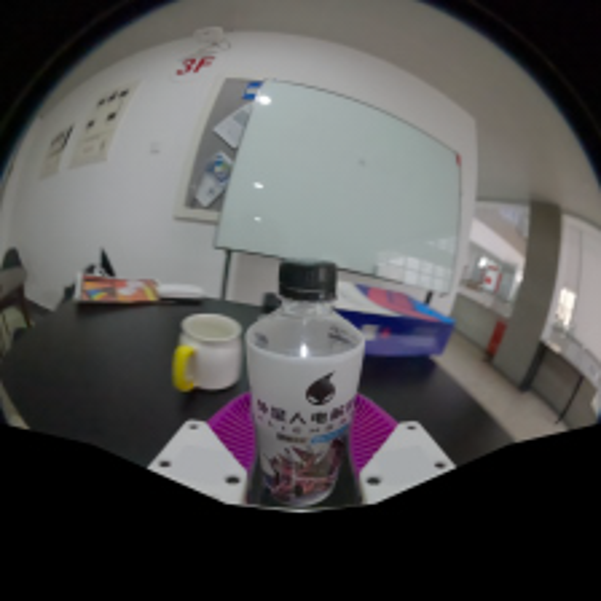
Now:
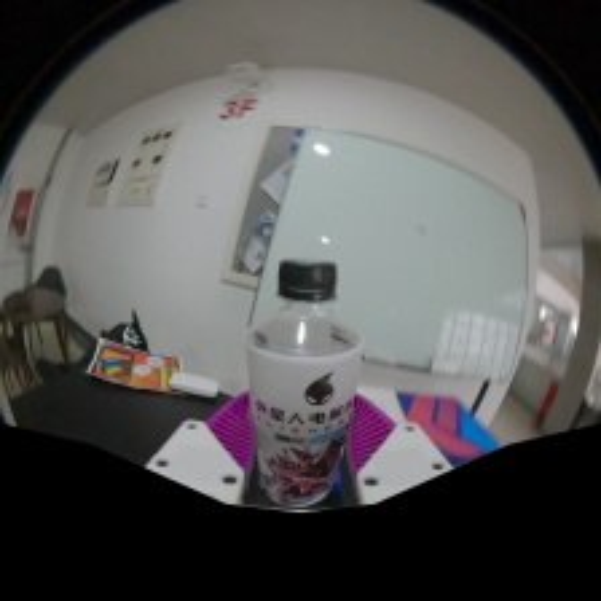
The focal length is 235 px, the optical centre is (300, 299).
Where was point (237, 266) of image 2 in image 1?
[189, 203]
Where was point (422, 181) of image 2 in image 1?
[365, 125]
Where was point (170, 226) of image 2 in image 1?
[123, 175]
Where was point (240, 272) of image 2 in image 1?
[192, 207]
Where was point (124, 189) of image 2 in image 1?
[77, 150]
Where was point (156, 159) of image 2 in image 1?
[111, 116]
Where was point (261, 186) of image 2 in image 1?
[213, 130]
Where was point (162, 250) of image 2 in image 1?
[114, 200]
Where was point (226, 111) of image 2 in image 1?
[183, 67]
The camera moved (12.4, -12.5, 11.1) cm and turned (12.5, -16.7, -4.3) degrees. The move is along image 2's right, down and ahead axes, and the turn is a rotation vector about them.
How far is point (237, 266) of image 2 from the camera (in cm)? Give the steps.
Same point in image 1: (189, 203)
Lens distortion: too large to triangulate
Depth by eye ≈ 127.1 cm
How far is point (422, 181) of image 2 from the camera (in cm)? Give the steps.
Same point in image 1: (365, 125)
Lens distortion: too large to triangulate
Depth by eye ≈ 77.0 cm
